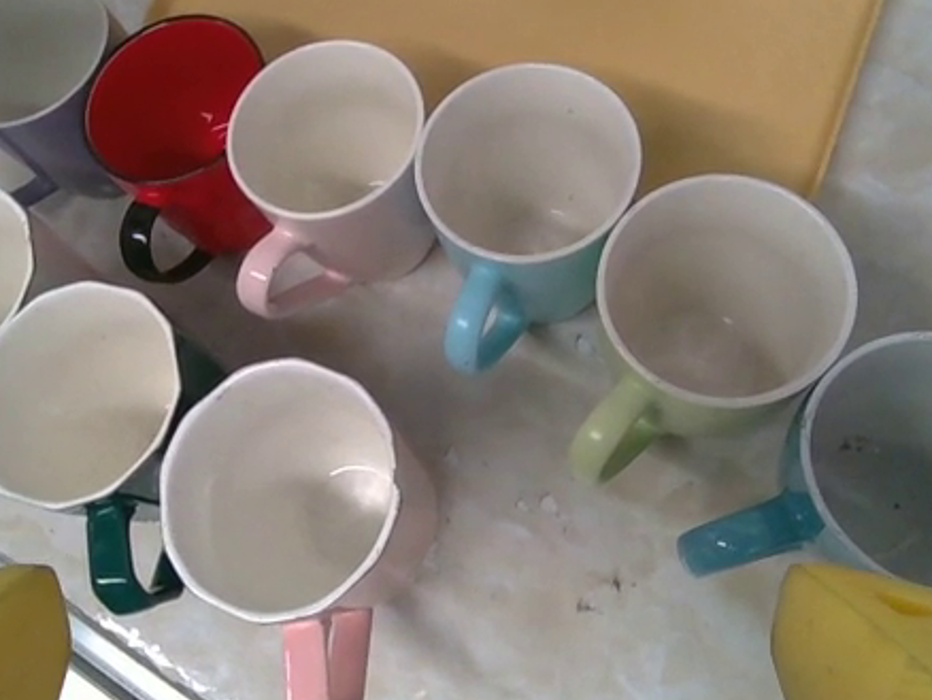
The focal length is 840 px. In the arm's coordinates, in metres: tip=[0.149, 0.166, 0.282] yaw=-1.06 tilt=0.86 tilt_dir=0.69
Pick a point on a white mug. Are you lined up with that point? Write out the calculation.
White mug: at (298, 509)
Where the gripper would land if lowered vertically: (553, 629)
Gap right in the picture ≈ -0.107 m
Gap up in the picture ≈ 0.050 m
Picture right, in the arm's axes = (cos(yaw), sin(yaw)) = (cos(-1.06), sin(-1.06)) = (0.489, -0.872)
Picture up, in the arm's axes = (-sin(yaw), cos(yaw)) = (0.872, 0.489)
Move = gap right × picture right + gap up × picture up = -0.107 × (0.489, -0.872) + 0.050 × (0.872, 0.489) = (-0.009, 0.118) m
Goal = tip + move = (0.149, 0.166) + (-0.009, 0.118) = (0.140, 0.284) m
Distance to move = √((-0.009)² + 0.118²) = 0.118 m
Lined up (within 0.02 m)? 0.118 ≥ 0.02, so no
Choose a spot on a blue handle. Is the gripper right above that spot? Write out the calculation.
Blue handle: at (473, 345)
Where the gripper would land if lowered vertically: (553, 629)
Gap right in the picture ≈ -0.018 m
Gap up in the picture ≈ 0.094 m
Picture right, in the arm's axes = (cos(yaw), sin(yaw)) = (cos(-1.06), sin(-1.06)) = (0.489, -0.872)
Picture up, in the arm's axes = (-sin(yaw), cos(yaw)) = (0.872, 0.489)
Move = gap right × picture right + gap up × picture up = -0.018 × (0.489, -0.872) + 0.094 × (0.872, 0.489) = (0.073, 0.062) m
Goal = tip + move = (0.149, 0.166) + (0.073, 0.062) = (0.222, 0.228) m
Distance to move = √(0.073² + 0.062²) = 0.096 m
Lined up (within 0.02 m)? 0.096 ≥ 0.02, so no
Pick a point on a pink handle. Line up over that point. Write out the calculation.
Pink handle: at (322, 647)
Where the gripper would land if lowered vertically: (553, 629)
Gap right in the picture ≈ -0.067 m
Gap up in the picture ≈ -0.006 m
Picture right, in the arm's axes = (cos(yaw), sin(yaw)) = (cos(-1.06), sin(-1.06)) = (0.489, -0.872)
Picture up, in the arm's axes = (-sin(yaw), cos(yaw)) = (0.872, 0.489)
Move = gap right × picture right + gap up × picture up = -0.067 × (0.489, -0.872) + (-0.006) × (0.872, 0.489) = (-0.038, 0.055) m
Goal = tip + move = (0.149, 0.166) + (-0.038, 0.055) = (0.111, 0.221) m
Distance to move = √((-0.038)² + 0.055²) = 0.067 m
Lined up to begin with (within 0.02 m)? 0.067 ≥ 0.02, so no
